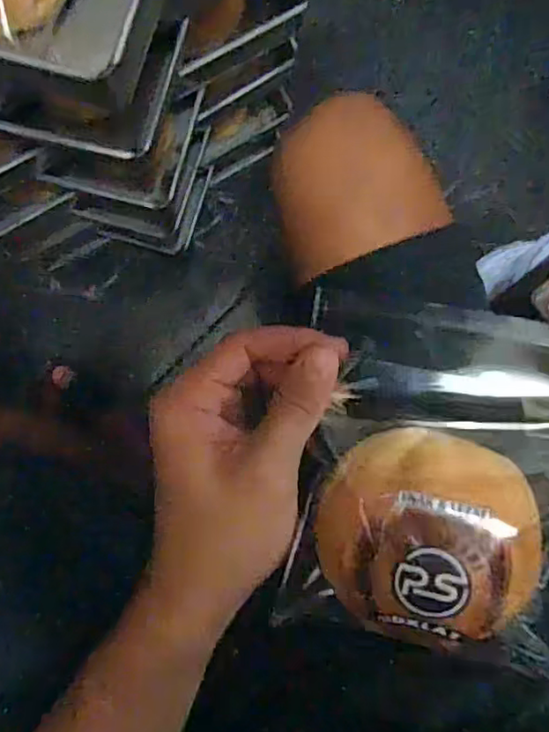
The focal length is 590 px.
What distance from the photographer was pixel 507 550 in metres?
0.259

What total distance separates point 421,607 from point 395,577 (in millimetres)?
16

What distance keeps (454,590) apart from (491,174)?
0.402 meters

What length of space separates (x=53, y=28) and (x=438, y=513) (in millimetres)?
351

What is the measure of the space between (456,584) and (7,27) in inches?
14.73

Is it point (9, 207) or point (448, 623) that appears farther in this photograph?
point (9, 207)

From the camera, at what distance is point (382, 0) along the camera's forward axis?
0.504 m

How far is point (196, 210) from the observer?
0.797 m

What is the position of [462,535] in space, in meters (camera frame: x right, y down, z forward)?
(0.077, 0.068, 0.259)

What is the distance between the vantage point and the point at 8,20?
1.040ft

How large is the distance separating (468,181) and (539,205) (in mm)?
66

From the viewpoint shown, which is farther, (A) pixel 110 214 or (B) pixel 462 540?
(A) pixel 110 214

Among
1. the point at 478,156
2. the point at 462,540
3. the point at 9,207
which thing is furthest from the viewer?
the point at 9,207

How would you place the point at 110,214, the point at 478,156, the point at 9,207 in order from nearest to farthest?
1. the point at 478,156
2. the point at 9,207
3. the point at 110,214

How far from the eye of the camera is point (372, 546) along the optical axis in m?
0.267

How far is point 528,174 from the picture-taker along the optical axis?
52.8 cm

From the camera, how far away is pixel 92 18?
35.6 centimetres

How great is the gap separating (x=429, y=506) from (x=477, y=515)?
0.019m

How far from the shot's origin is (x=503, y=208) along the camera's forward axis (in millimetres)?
536

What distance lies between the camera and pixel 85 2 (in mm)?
349

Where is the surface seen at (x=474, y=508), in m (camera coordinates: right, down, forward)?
(0.083, 0.058, 0.260)

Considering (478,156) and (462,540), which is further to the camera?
(478,156)

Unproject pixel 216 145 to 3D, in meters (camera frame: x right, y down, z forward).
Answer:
(-0.078, -0.296, 0.756)
